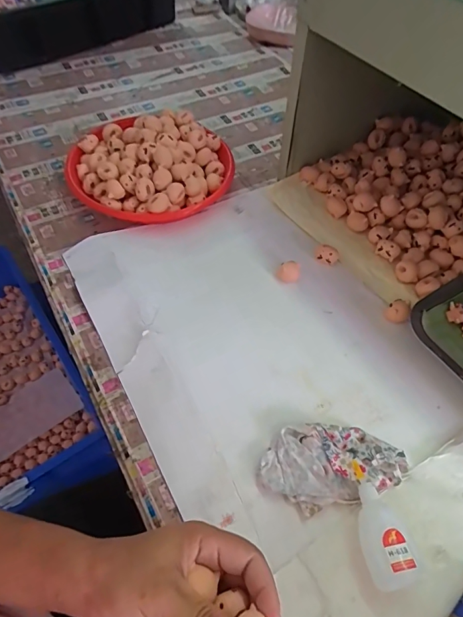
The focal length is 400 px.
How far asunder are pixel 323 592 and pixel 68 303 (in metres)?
0.402

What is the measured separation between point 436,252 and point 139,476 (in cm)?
44.7

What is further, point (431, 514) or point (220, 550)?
point (431, 514)

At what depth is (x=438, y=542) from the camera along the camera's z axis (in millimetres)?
336

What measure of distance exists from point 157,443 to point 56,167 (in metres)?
0.478

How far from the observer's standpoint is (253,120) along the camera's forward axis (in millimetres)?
725

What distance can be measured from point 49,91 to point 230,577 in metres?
0.858

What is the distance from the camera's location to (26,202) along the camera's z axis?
0.608 meters

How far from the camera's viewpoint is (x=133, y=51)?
0.883 metres

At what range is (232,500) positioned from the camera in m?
0.355

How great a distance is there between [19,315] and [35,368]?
0.616 feet

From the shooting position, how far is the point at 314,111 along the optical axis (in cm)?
55.7

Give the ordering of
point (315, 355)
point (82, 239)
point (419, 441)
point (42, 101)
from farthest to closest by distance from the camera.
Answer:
point (42, 101) > point (82, 239) > point (315, 355) > point (419, 441)

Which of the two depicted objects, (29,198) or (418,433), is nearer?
(418,433)

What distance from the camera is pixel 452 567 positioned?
0.322m

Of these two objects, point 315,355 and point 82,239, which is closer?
point 315,355

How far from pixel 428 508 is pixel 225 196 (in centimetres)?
46.3

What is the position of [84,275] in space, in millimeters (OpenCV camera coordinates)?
(-181, -39, 501)

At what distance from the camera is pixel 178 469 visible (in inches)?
14.57

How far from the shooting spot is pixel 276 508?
0.353 meters

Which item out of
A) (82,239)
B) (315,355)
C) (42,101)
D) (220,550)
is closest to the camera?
(220,550)

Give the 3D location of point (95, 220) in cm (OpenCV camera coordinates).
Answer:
(-18.8, -12.0, 56.6)

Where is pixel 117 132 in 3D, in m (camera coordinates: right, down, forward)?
(-0.169, -0.259, 0.609)
